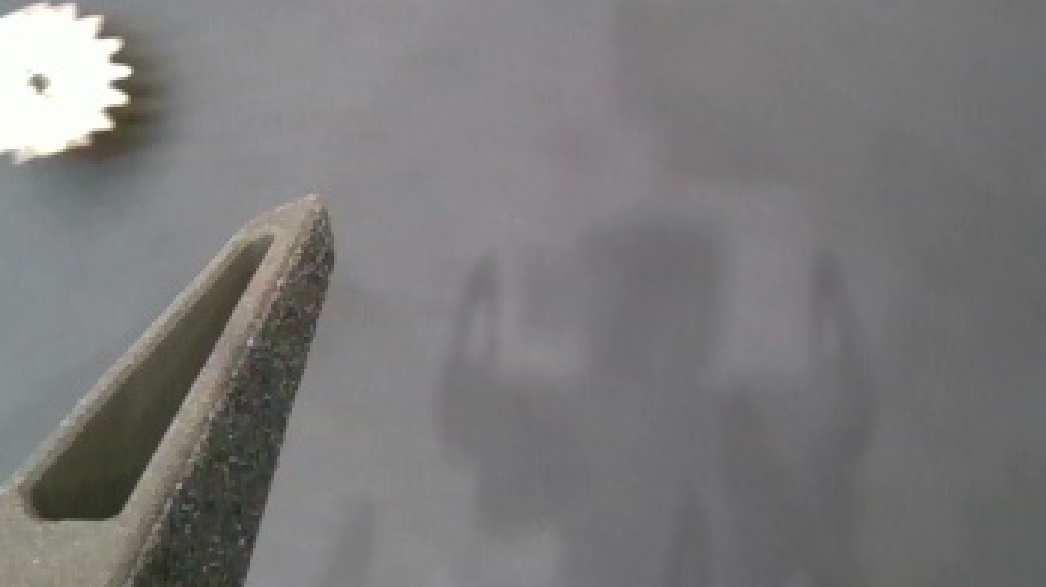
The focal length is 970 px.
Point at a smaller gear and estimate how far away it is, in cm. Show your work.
Pixel: (40, 73)
Endpoints: (14, 14), (59, 149)
Size in the image = √((59 − 14)² + (149 − 14)²) = 142 px
True size ≈ 4.1 cm
Depth = focal length × true size / size in the image = 970 × 4.1 / 142 = 28.0 cm
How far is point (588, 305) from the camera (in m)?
0.294
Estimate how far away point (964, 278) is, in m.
0.291
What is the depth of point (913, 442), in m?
0.294
